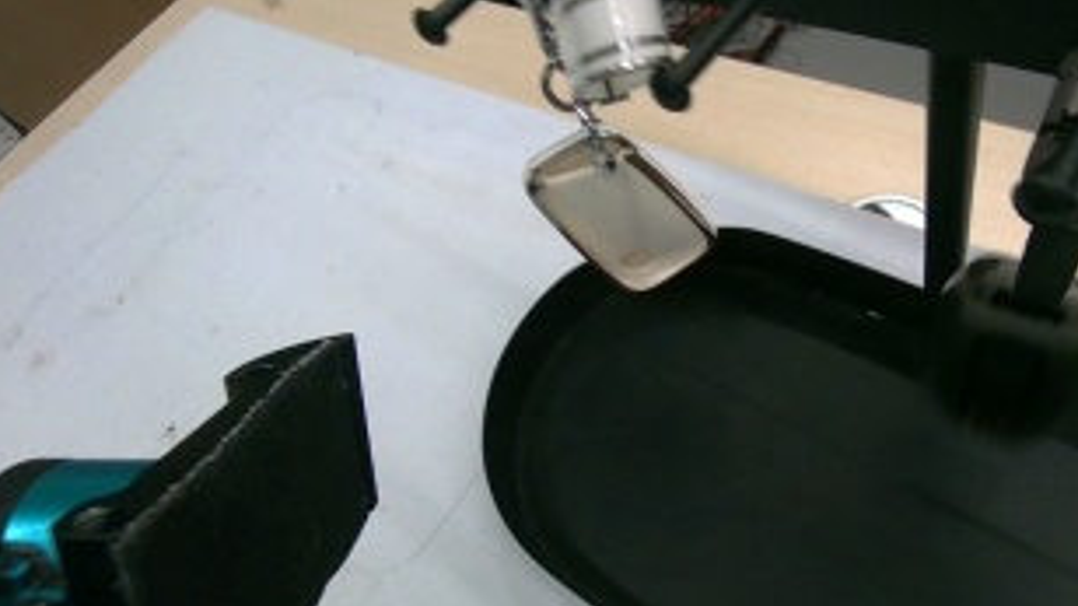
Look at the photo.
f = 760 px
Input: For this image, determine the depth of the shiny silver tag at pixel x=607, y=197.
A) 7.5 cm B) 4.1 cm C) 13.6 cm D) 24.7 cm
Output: D
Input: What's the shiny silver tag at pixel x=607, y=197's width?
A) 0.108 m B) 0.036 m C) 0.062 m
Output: B
